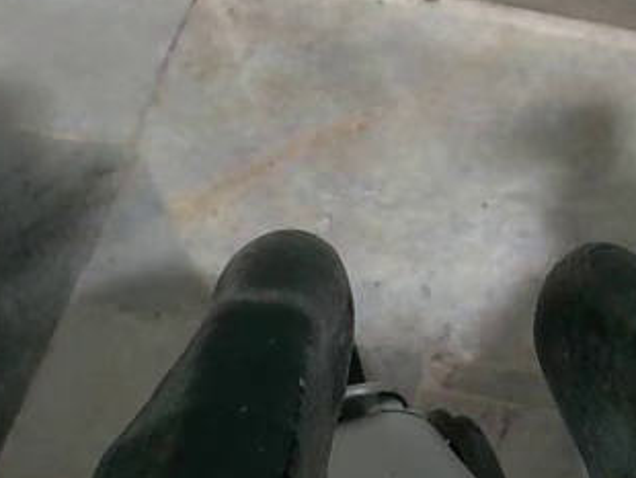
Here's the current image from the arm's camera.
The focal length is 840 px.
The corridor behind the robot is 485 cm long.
From the camera, how far is the floor @ (x=544, y=146)? Roughly is fine.

about 67 centimetres

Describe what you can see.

I see a pale, mottled stone-like floor with an orange-brown streak across it and a few dark shadows. Two dark, rounded gripper fingers reach in from the bottom of the view, with a whitish object with a grey rim partly visible between them. The picture is rather blurry.

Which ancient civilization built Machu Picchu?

The Inca

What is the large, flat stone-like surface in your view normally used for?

Walking or standing on

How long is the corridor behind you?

485 cm

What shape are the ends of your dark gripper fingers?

They are rounded at the tips.

How distant is the floor @ (x=544, y=146) from the spot at pixel (x=569, y=66)? Roughly is fine.

about 7 centimetres

